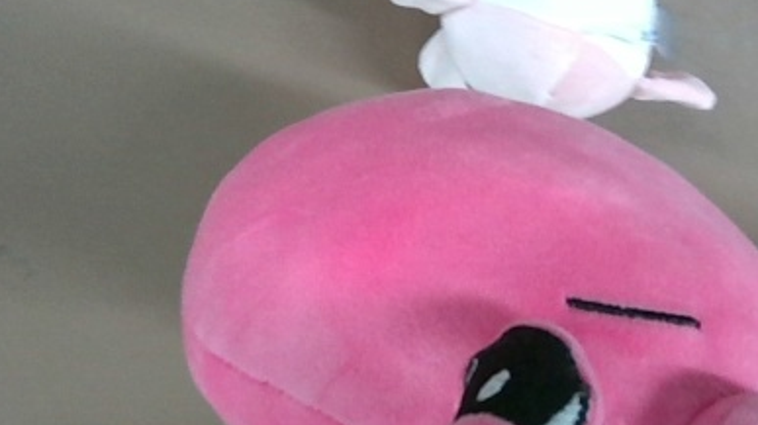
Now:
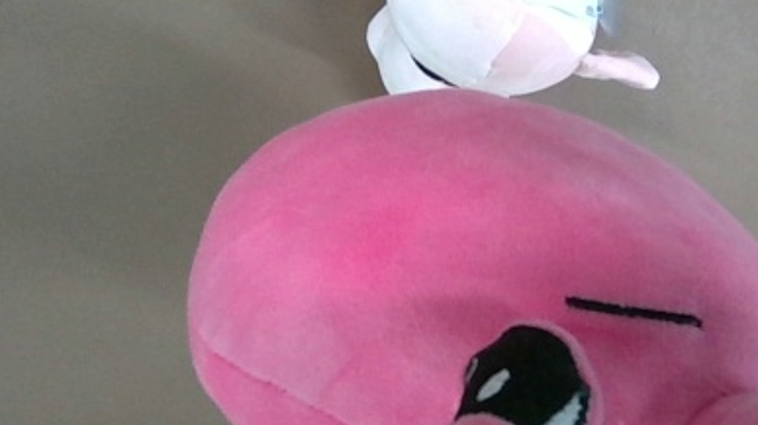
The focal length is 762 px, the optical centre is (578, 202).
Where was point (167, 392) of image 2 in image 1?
hidden
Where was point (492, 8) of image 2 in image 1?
[549, 39]
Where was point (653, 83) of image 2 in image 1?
[709, 103]
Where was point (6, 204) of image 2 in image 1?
[84, 239]
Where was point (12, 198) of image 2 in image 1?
[89, 234]
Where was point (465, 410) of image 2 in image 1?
on the gripper
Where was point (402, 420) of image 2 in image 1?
moved
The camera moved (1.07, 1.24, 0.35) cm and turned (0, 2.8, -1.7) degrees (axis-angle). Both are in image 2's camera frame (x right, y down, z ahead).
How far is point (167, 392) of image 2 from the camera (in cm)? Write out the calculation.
Same point in image 1: hidden, so can't triangulate
Estimated depth ≈ 49.0 cm
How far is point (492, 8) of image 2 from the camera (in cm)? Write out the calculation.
Same point in image 1: (549, 39)
Lens distortion: small
Corrected for the turn = (549, 39) rotated by (0, -2.8, 1.7) degrees = (516, 37)
Shift in y = 37 − 8 = 29 px
Pixels from centre = 37 − 202 = -165 px
Depth = (focal length × move down − pixels from centre × move ahead) ÷ shift = (762 × 1.24 − (-165) × 0.35) ÷ 29 = (944.88 − (-57.75)) ÷ 29 = 1002.63 ÷ 29 = 34.6 cm
